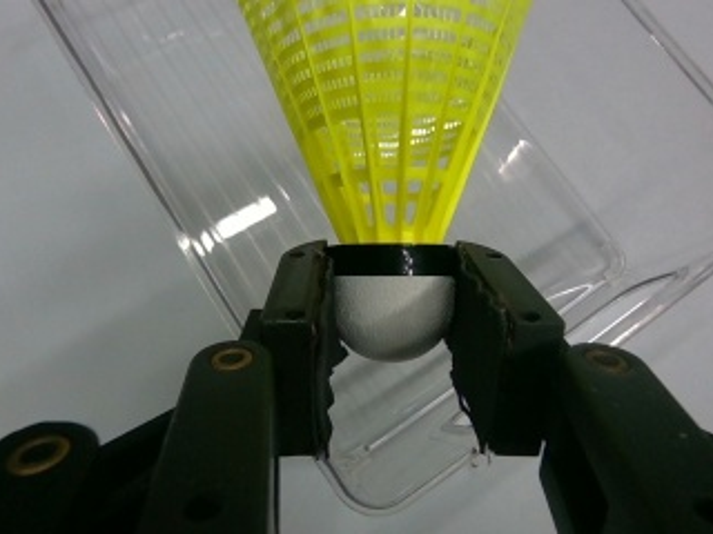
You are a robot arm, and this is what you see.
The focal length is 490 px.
how far away is the point at column 406, row 366 from the camera in this shot
Roughly is fine. Reply in plain English. 192 millimetres or so.
How far into the scene is the point at column 674, row 47, counting from the camera? Roughly is fine. Reply in plain English. I'd say 251 millimetres.
depth of the point at column 177, row 381
Roughly is fine. Reply in plain English. 183 millimetres from the camera.
How much more distant than the point at column 422, row 101 is the point at column 179, row 167? Roughly is fine. Reply in plain English. The point at column 179, row 167 sits 117 millimetres further back.
Report the depth value at the point at column 246, row 359. Roughly is fine. Reply in plain English. Close to 70 millimetres.
What depth does the camera see the point at column 370, row 277 at? Roughly is fine. Reply in plain English. 95 millimetres, roughly.
Measure the straight-line distance from the point at column 370, row 277 to the point at column 177, row 381. Roughly is fine. Reply in plain English. About 121 millimetres, straight-line.
